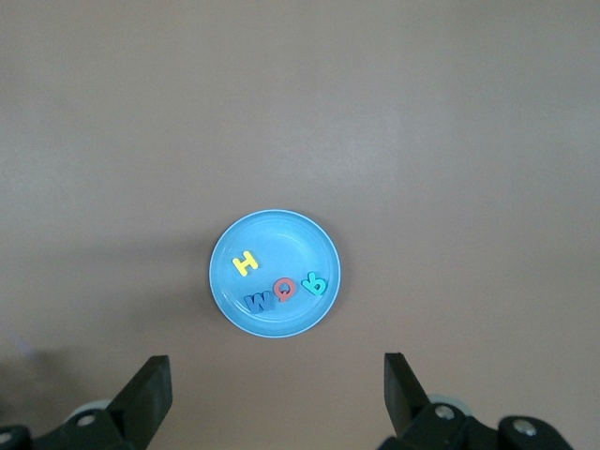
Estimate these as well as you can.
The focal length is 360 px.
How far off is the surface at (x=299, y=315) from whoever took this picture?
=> Around 56.4 centimetres.
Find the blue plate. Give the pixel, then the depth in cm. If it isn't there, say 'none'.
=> (x=281, y=246), 56.0 centimetres
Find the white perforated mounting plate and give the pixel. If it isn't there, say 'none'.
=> none
